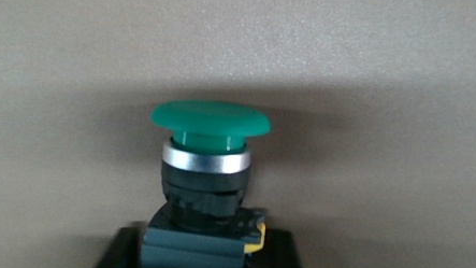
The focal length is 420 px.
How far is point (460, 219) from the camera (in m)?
0.15
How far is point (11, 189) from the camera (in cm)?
16.6
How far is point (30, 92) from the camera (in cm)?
16.3
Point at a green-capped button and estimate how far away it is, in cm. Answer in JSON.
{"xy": [205, 126], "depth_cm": 12.4}
